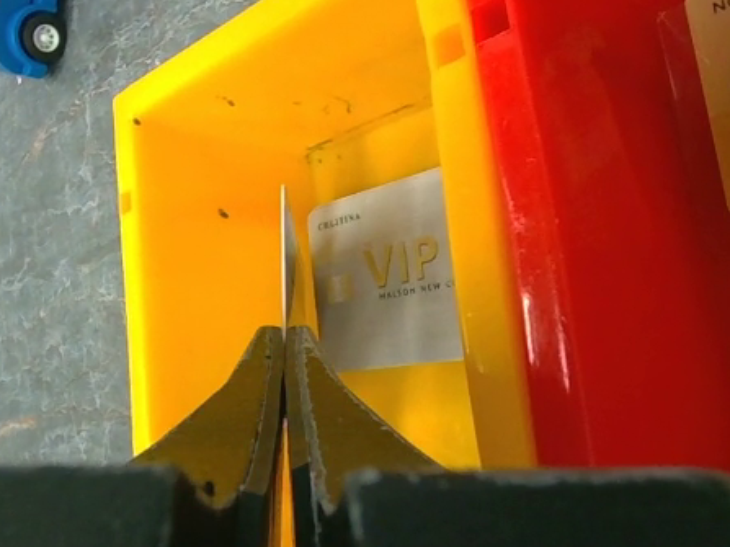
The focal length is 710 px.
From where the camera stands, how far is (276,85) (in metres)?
0.194

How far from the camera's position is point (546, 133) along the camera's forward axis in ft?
0.405

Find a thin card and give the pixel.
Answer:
(288, 247)

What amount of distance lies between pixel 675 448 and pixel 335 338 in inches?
4.46

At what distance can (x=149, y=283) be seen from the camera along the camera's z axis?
19.7 centimetres

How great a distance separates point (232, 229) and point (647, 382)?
0.437 ft

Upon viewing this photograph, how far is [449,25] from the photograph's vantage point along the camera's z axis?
0.440 ft

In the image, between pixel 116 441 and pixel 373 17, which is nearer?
pixel 373 17

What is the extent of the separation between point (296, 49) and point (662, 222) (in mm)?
94

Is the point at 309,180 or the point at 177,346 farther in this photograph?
the point at 309,180

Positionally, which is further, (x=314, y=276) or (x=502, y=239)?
(x=314, y=276)

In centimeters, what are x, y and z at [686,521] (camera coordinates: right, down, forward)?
(1.4, 1.1, 3.4)

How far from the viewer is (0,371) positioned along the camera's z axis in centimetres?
43.0

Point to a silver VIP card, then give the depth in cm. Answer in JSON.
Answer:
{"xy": [391, 276], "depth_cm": 21.7}

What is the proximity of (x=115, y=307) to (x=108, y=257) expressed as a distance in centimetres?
2.7

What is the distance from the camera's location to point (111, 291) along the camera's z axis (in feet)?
1.146

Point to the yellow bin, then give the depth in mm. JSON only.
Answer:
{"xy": [175, 226], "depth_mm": 206}

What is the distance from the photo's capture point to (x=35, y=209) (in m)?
0.409

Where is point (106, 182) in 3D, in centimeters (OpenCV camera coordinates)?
(-13.6, -4.8, 35.8)

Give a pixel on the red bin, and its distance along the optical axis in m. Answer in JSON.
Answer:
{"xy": [649, 405], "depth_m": 0.134}

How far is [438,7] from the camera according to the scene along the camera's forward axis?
0.446 ft
